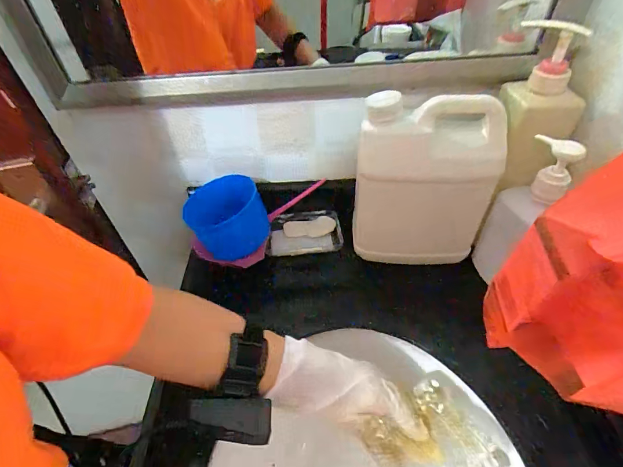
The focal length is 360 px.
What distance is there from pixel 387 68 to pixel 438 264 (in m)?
0.263

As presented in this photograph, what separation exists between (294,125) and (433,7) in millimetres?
380

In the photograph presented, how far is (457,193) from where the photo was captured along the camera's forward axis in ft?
1.325

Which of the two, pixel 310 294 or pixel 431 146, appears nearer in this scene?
pixel 431 146

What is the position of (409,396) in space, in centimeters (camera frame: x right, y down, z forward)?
(10.8, 17.9, 39.2)

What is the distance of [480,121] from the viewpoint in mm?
391

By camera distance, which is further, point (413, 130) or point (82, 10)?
point (82, 10)

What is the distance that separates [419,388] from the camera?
39.8 cm

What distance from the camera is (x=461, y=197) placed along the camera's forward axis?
0.408 metres

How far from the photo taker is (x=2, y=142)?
0.329 m

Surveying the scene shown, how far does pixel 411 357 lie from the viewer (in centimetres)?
43.3

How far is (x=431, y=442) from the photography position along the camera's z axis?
371 mm

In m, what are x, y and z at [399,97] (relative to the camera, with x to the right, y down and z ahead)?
(0.094, -0.144, 0.381)

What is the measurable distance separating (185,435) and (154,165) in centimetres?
37.1

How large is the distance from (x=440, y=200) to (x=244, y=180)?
0.259m

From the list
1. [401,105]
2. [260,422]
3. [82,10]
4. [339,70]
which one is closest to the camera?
[260,422]

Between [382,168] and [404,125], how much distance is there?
0.166ft

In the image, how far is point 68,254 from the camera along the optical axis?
25.6cm

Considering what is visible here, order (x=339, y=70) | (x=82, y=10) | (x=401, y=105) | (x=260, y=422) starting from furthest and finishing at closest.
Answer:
(x=82, y=10) > (x=339, y=70) > (x=401, y=105) > (x=260, y=422)

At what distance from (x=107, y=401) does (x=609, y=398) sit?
1.817 ft

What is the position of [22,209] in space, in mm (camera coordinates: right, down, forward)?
(-193, -16, 235)

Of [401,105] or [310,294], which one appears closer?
[401,105]

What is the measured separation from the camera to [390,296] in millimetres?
508
